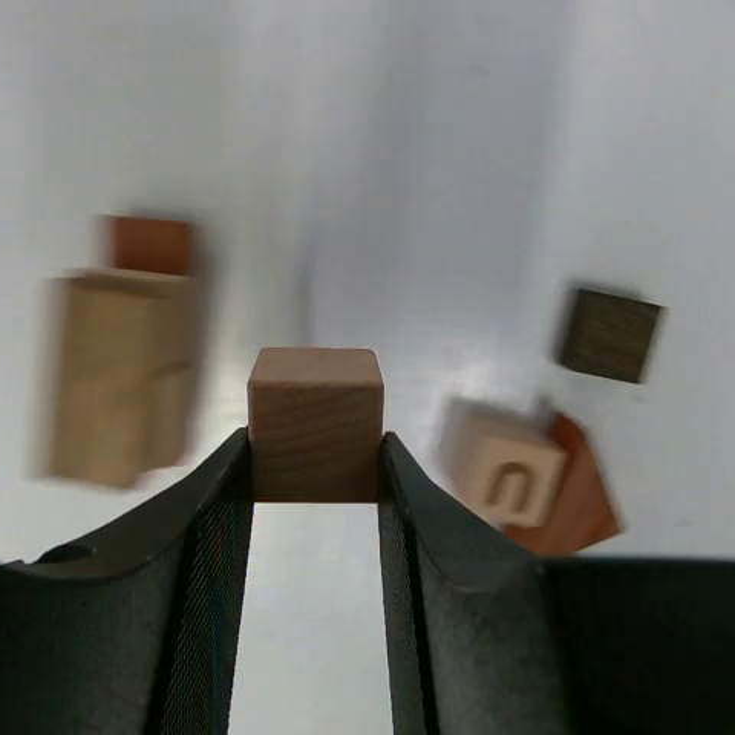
[request] Held up as a printed transparency and seen from its reverse side, which side of the plain tan cube near x=314, y=397 would the dark brown cube near x=607, y=343 be on, right or left?
[reply] Left.
[request] Were this image turned on its side counterclockwise, would the plain tan cube near x=314, y=397 be shown below or above the dark brown cube near x=607, y=343?
[reply] Below.
